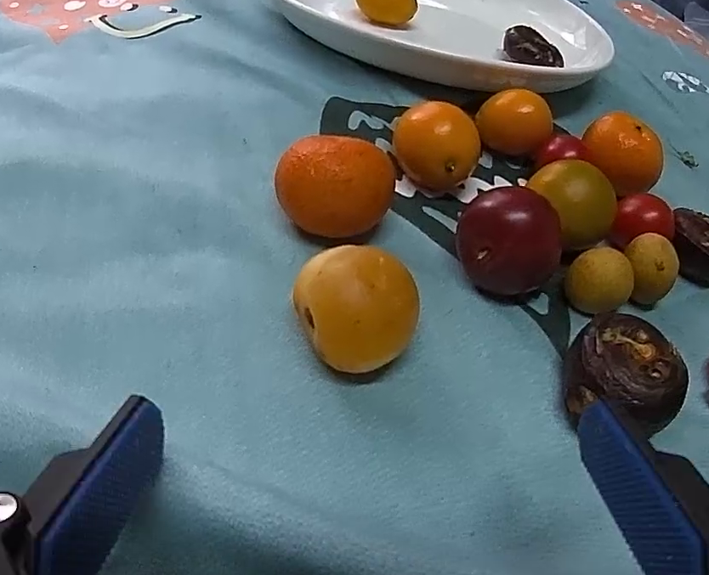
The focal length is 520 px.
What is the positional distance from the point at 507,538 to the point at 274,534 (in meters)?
0.065

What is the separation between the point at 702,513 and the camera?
66 mm

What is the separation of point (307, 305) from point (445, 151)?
0.316ft

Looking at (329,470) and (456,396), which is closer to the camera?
(329,470)

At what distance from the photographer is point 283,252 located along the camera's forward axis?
0.621 ft

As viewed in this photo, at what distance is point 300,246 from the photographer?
0.192 metres

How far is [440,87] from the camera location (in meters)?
0.275

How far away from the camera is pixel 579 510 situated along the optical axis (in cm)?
13.7

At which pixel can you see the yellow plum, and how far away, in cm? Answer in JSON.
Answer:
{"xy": [357, 307], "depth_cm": 14.4}

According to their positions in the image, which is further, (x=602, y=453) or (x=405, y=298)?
(x=405, y=298)

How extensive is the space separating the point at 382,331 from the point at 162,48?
23.8 cm

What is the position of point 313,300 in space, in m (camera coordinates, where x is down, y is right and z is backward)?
(0.004, -0.012, -0.147)

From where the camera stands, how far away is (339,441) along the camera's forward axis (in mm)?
146

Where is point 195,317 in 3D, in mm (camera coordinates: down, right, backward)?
(10, -52, -166)

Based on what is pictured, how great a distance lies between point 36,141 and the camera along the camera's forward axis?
208 millimetres

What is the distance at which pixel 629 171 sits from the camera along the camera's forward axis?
22.5 centimetres

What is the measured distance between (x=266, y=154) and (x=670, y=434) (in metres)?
0.200

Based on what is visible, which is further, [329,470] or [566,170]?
[566,170]
